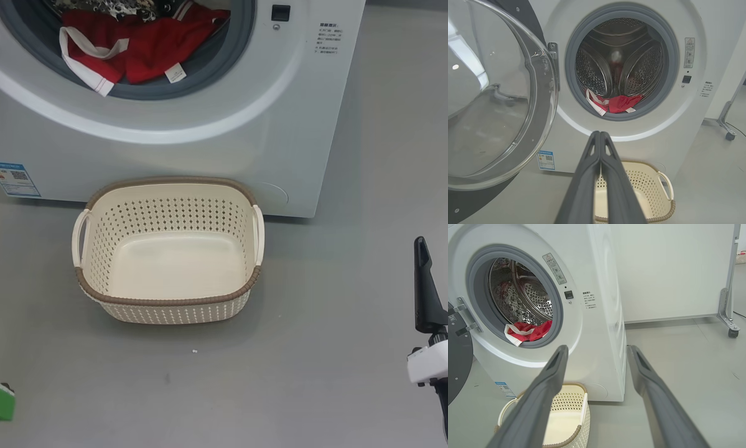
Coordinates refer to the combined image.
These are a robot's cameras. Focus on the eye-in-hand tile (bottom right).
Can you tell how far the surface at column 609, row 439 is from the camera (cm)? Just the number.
45.4
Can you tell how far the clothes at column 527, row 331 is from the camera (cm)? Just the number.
52.5
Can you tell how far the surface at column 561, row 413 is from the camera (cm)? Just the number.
55.6
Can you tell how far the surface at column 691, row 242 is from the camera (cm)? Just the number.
69.1
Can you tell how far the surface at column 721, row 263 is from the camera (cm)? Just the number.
71.7
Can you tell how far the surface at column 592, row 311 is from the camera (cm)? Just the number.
36.3
